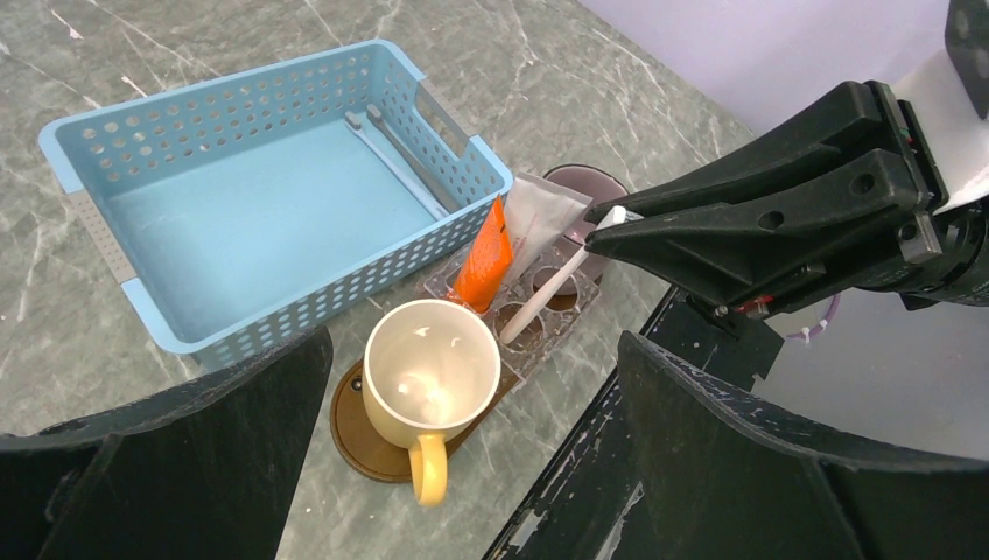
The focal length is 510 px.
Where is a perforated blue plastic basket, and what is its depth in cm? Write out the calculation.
Location: (255, 222)
Endpoints: (109, 265), (431, 87)
Size in pixels = sqrt((431 - 109)^2 + (265 - 87)^2) = 368 px
Actual size ≈ 29.6 cm
Distance = focal length * actual size / size in pixels = 510 * 29.6 / 368 = 41.0 cm
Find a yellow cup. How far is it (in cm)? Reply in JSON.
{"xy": [430, 352], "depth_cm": 35.7}
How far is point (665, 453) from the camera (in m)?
0.11
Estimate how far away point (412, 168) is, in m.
0.52
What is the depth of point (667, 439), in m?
0.11
